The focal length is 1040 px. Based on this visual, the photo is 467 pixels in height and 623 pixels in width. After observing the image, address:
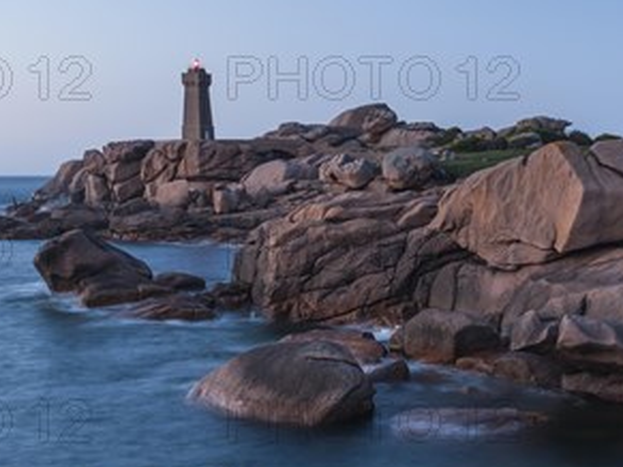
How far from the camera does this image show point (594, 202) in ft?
97.5

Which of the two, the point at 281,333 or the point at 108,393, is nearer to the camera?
the point at 108,393

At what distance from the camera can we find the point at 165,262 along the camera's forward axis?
60540mm

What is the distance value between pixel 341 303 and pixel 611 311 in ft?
46.9

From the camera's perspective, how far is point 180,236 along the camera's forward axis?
73.1m

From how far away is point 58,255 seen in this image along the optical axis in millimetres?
46805

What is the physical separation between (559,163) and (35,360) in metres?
18.3

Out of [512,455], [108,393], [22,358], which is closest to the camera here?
[512,455]

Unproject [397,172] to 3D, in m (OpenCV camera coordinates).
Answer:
(3.61, -2.56, 43.89)

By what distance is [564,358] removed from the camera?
24.8 m

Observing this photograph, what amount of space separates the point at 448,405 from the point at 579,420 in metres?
3.31

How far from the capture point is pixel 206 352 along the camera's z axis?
34.4 metres

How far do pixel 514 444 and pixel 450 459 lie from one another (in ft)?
5.39

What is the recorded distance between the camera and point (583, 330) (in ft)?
76.2

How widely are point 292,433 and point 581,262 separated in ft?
37.3

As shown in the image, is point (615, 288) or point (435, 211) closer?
point (615, 288)

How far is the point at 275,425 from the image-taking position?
2407 cm

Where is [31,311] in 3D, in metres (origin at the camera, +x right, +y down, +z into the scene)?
(-11.77, 3.36, 45.68)

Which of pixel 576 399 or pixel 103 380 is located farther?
pixel 103 380

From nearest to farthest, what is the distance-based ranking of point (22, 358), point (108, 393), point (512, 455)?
point (512, 455) → point (108, 393) → point (22, 358)

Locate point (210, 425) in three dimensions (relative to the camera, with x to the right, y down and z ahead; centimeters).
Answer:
(-236, 453, 2480)

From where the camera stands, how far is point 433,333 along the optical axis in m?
29.6

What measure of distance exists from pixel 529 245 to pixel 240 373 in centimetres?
1034
